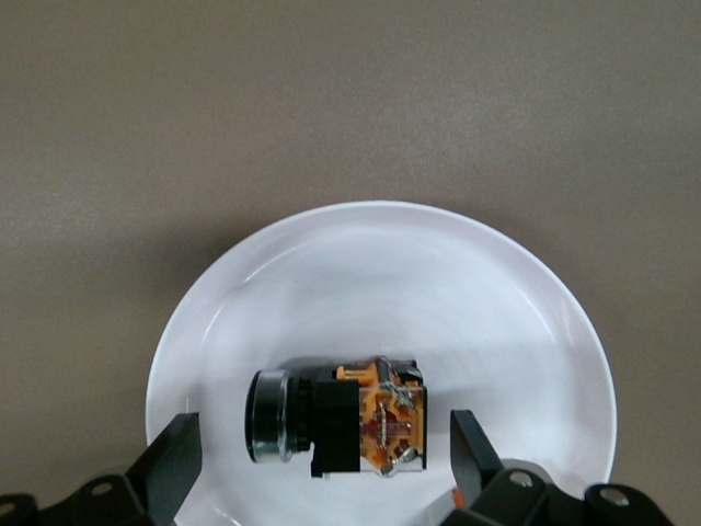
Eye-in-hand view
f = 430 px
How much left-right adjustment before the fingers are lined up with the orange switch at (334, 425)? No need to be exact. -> 4 millimetres right
